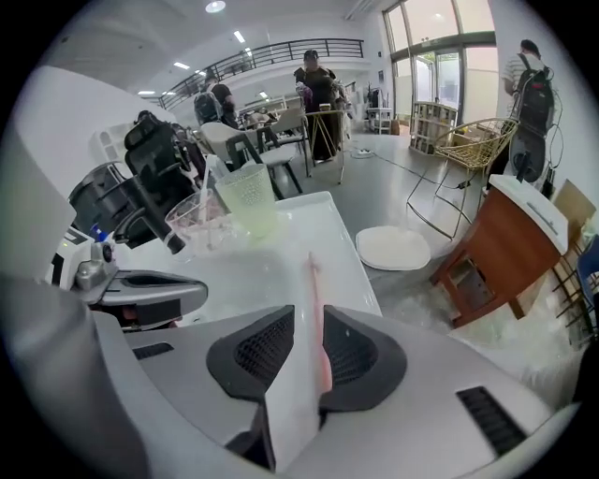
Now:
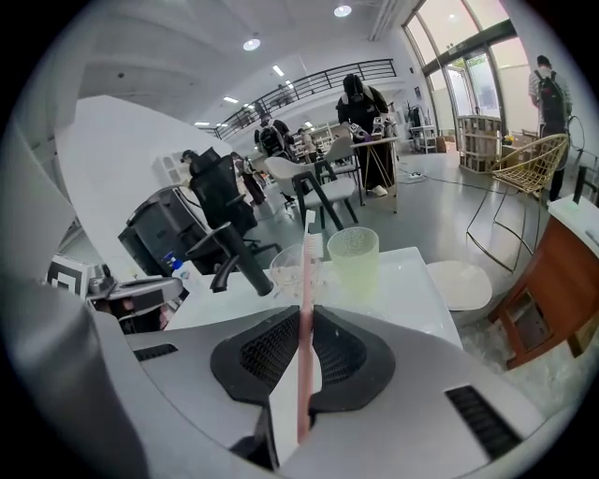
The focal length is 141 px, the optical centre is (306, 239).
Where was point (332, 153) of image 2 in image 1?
[280, 123]
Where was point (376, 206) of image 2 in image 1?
[322, 177]
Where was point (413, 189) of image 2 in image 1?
[360, 164]
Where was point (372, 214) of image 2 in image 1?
[317, 185]
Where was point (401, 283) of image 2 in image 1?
[304, 223]
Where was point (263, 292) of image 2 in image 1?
[176, 250]
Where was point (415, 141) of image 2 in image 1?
[370, 122]
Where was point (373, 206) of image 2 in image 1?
[319, 177]
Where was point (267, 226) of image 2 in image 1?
hidden
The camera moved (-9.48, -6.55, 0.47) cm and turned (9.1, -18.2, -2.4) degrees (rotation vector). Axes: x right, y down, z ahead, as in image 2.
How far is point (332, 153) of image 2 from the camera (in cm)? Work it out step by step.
Match in image 1: (280, 123)
Lens distortion: too large to triangulate
Estimated depth ~ 161.5 cm
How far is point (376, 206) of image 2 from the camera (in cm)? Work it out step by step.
Match in image 1: (322, 177)
Lens distortion: small
With the camera's turn undone = (322, 177) rotated by (-9.1, 18.2, 2.4) degrees = (371, 200)
Disparity in y = 200 - 206 = -6 px, too small to triangulate
Estimated depth ~ 139.7 cm
